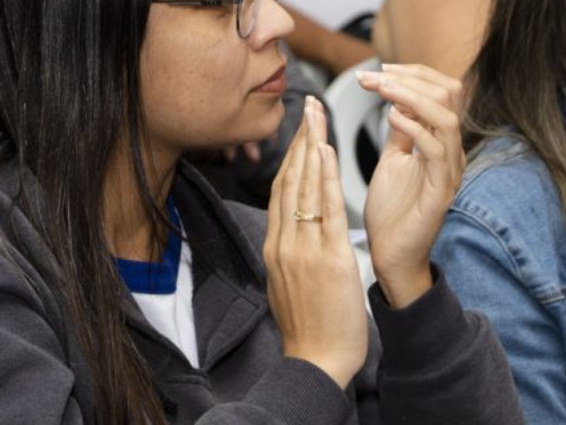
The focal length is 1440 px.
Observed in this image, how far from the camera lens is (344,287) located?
126cm

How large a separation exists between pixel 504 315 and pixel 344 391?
308mm

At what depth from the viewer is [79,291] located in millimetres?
1243

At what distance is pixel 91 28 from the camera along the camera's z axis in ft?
4.16

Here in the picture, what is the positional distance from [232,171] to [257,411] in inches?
46.9

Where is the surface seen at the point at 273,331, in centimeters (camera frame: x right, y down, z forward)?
(-1, 12, 142)

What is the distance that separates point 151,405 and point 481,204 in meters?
0.47

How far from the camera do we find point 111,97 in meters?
1.29

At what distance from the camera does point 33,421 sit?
3.71 feet

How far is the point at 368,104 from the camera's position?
241 cm

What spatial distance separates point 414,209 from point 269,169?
3.56 ft

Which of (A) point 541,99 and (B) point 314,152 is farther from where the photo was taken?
(A) point 541,99

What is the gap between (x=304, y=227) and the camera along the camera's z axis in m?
1.28

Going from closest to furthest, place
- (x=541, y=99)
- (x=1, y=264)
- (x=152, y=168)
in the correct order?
(x=1, y=264)
(x=152, y=168)
(x=541, y=99)

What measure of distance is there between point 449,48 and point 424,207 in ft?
2.93

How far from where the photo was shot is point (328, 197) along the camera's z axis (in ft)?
4.20

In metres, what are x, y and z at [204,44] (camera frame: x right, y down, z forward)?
(-0.07, -0.16, 1.33)

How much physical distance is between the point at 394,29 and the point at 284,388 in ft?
3.91

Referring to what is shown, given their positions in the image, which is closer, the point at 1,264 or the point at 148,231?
the point at 1,264

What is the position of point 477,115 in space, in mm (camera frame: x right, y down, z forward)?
(234, -117, 1741)

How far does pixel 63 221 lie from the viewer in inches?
49.7

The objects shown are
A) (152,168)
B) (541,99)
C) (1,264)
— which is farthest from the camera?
(541,99)

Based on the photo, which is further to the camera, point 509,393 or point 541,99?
point 541,99
